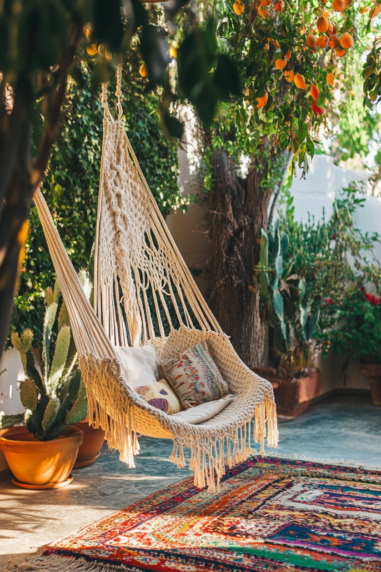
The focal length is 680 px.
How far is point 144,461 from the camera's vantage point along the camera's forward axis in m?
3.44

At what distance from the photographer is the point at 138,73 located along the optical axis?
384 centimetres

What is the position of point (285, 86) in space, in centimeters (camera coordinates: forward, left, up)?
(409, -57, 118)

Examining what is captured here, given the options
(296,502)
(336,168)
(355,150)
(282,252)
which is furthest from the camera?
(355,150)

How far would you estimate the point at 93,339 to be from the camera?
8.32 ft

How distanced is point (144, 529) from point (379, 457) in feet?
4.96

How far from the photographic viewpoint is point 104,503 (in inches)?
108

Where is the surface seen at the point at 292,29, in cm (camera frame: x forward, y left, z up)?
(241, -36, 90)

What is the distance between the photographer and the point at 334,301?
4901 mm

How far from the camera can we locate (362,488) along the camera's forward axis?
9.43 ft

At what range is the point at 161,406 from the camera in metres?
2.91

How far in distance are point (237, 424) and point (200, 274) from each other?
2.37 meters

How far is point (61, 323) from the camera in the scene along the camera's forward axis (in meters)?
3.15

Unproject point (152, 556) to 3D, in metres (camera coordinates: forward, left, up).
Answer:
(2.17, 0.12, -0.87)

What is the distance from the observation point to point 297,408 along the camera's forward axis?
14.6 feet

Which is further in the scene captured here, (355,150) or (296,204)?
(355,150)

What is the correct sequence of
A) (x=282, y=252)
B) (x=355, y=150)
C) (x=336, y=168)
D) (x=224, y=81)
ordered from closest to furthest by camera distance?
1. (x=224, y=81)
2. (x=282, y=252)
3. (x=336, y=168)
4. (x=355, y=150)

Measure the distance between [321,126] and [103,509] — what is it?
3.70 m

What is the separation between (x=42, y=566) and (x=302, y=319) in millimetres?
2770

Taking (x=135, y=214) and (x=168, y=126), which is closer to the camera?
(x=168, y=126)

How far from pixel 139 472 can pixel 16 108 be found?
2522mm

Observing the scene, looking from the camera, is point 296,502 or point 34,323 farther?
point 34,323

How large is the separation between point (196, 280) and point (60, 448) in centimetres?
221
